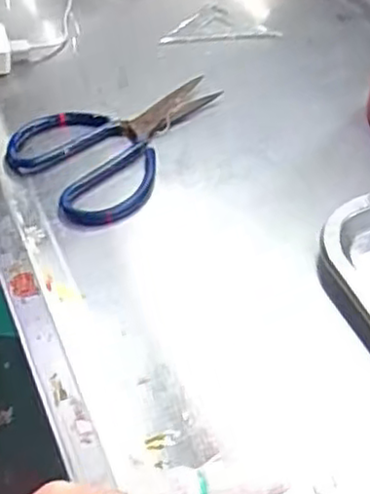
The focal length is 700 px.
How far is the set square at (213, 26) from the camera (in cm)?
66.4
